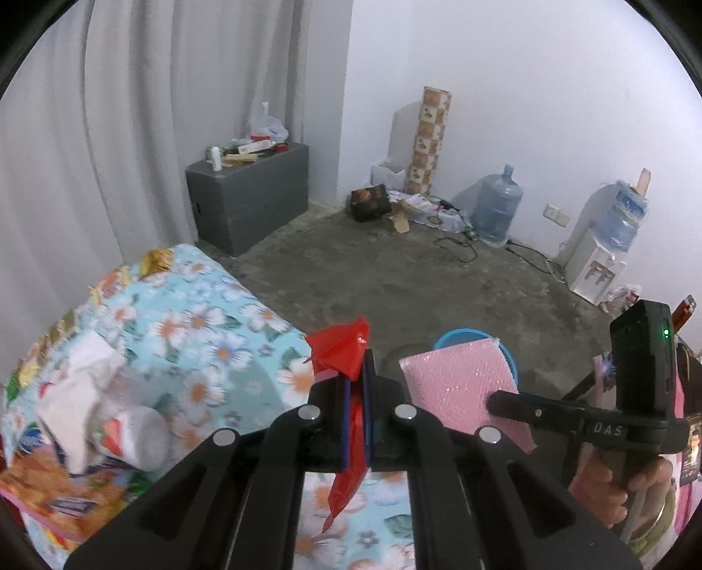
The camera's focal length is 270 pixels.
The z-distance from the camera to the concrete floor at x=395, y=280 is 1135 millimetres.
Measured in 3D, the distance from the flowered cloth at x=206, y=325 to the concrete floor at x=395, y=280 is 913 millimetres.
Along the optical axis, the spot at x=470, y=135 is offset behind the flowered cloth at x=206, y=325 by 983 millimetres.
